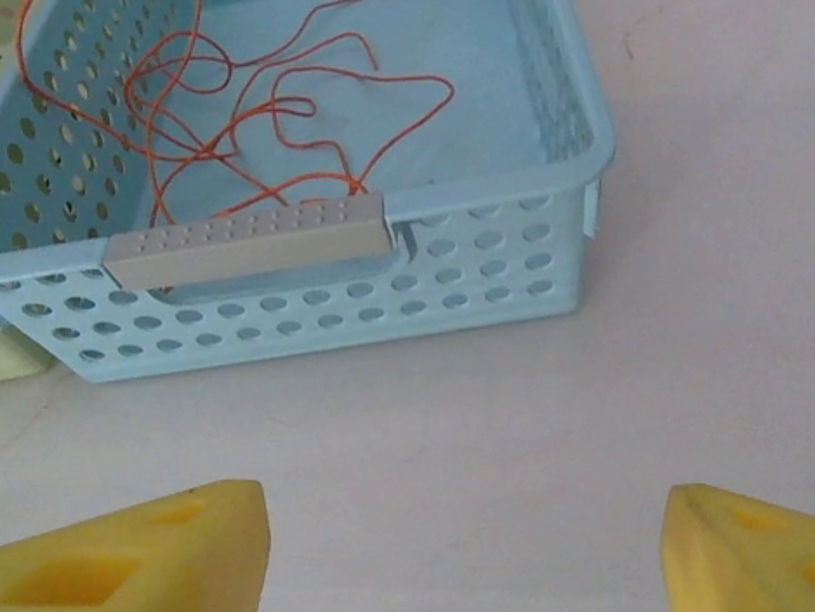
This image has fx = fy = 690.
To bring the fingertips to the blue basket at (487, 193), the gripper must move 1 centimetre to the right, 1 centimetre up and 10 centimetres forward.
